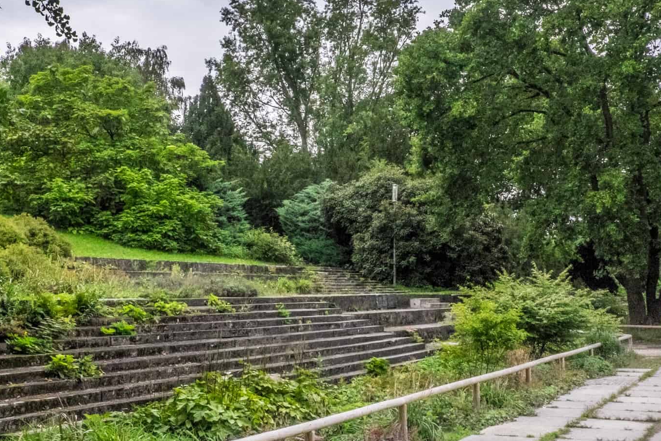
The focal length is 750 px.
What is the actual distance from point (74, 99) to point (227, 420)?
2343cm

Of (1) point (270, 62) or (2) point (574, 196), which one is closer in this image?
(2) point (574, 196)

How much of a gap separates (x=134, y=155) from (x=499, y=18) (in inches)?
553

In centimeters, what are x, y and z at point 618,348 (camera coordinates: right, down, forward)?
(620, 274, 1643)

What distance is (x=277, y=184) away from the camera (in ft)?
110

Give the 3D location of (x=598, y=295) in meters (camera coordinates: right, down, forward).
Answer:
(8.18, 2.28, 23.30)

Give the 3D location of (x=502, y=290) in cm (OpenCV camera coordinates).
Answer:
(344, 139, 1511)

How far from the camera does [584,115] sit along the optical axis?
65.8 feet

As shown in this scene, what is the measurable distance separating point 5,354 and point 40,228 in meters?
7.81

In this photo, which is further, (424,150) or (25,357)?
(424,150)

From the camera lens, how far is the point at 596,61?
19.9m

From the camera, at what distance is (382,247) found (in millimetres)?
29223

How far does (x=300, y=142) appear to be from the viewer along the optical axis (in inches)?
1753

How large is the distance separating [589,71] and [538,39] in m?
1.62

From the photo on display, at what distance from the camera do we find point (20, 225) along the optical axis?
15832mm

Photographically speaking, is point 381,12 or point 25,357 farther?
point 381,12

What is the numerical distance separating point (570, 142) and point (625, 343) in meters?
6.08

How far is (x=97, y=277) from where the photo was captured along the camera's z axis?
1422cm

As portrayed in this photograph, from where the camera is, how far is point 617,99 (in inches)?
844

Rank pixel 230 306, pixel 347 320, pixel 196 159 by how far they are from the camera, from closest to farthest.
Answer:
pixel 230 306 < pixel 347 320 < pixel 196 159

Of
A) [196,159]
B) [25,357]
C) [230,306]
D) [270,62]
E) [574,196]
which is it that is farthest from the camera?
[270,62]

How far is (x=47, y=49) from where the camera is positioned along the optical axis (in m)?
36.7

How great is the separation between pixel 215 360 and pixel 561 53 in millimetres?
14422
